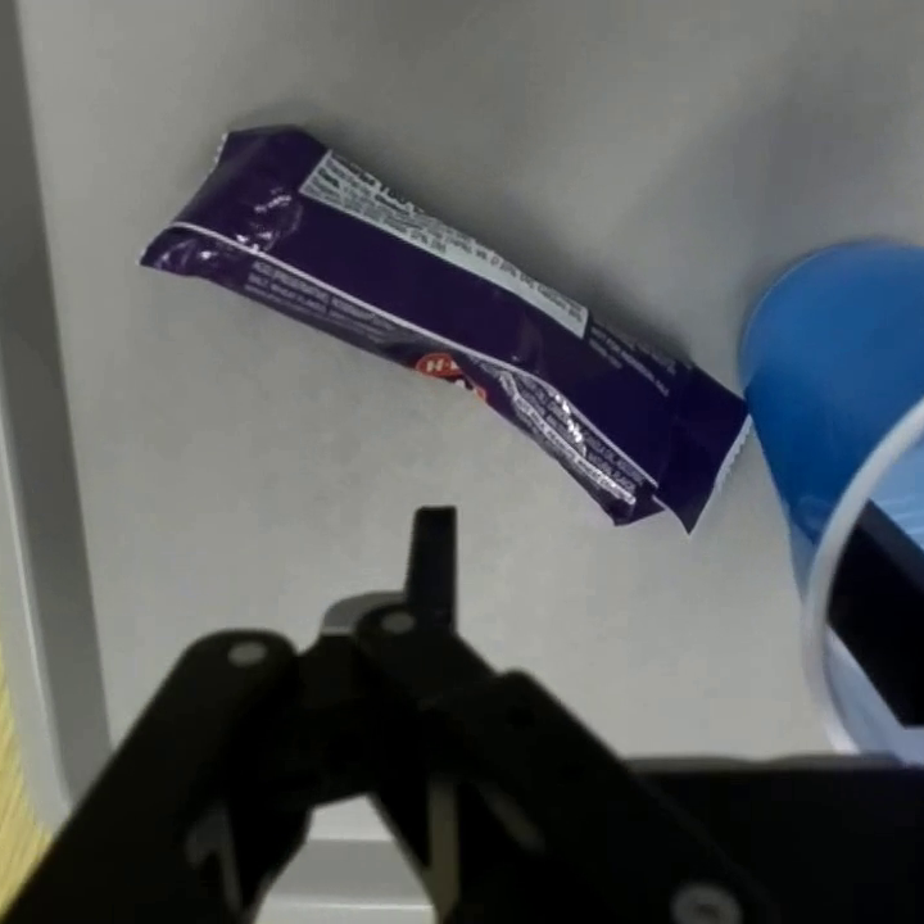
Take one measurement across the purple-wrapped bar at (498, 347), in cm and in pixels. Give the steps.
Actual span ≈ 14.2 cm
Opposite edges: (202, 186), (725, 471)
Span in pixels = sqrt((725 - 202)^2 + (471 - 186)^2) = 596 px
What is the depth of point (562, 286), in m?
0.23
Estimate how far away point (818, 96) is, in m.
0.22
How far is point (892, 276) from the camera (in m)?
0.19
